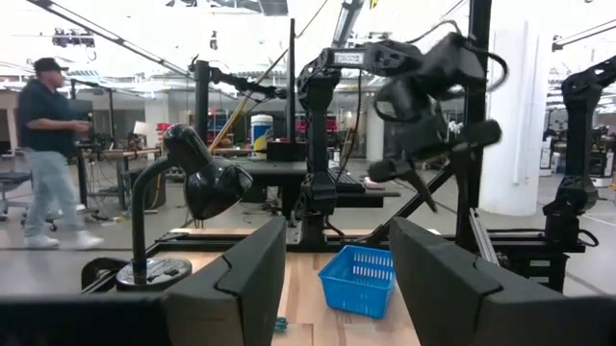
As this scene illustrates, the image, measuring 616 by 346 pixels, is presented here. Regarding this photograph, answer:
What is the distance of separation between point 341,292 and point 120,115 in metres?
4.87

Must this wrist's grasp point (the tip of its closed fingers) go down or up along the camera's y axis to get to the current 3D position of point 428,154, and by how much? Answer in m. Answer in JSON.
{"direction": "up", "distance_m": 0.050}

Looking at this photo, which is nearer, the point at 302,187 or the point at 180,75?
the point at 302,187

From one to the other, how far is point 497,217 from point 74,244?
443.3cm

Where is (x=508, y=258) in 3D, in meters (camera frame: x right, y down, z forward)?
(0.456, 0.190, 0.713)

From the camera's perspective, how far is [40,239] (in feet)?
9.78

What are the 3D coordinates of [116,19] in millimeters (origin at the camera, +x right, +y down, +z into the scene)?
(-2456, -1984, 3913)

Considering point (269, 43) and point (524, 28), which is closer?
point (524, 28)

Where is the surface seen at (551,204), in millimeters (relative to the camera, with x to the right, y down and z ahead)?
(585, 69, 752)

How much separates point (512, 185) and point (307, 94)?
138.77 inches

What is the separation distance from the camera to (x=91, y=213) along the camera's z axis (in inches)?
144.33

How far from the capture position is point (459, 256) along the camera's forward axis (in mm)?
74

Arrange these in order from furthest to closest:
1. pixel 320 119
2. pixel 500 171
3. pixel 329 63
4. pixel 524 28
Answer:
pixel 500 171 → pixel 524 28 → pixel 320 119 → pixel 329 63

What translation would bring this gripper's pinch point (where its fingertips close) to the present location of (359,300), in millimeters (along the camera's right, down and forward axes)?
(62, 165, 350)

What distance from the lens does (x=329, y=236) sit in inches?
29.76

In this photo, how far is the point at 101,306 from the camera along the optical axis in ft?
0.11

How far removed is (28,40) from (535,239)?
5.87m

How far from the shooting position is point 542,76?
10.263ft

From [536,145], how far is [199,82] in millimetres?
3608

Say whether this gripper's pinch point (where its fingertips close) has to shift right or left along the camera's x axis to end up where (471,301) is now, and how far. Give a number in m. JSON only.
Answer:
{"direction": "right", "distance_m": 0.022}

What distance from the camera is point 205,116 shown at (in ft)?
3.73

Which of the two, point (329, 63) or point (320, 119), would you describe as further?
point (320, 119)

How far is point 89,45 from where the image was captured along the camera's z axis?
4281 mm

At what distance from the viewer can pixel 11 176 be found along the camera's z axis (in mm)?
3692

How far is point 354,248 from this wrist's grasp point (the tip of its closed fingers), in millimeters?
511

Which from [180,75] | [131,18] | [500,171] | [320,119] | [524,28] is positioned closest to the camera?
[320,119]

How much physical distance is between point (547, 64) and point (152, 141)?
15.748ft
